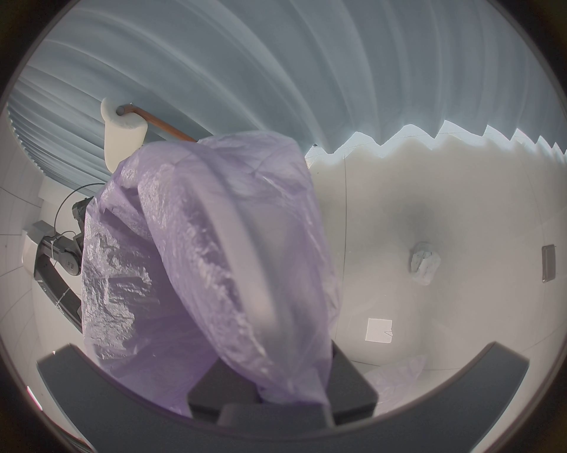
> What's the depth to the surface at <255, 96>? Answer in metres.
0.398m.
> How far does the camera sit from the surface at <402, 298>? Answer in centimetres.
33.3cm.
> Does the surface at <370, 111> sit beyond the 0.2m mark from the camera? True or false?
True.
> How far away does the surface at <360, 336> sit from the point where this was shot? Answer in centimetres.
36.2cm.
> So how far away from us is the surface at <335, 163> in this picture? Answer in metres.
0.589m.
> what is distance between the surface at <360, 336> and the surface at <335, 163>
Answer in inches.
24.7in.
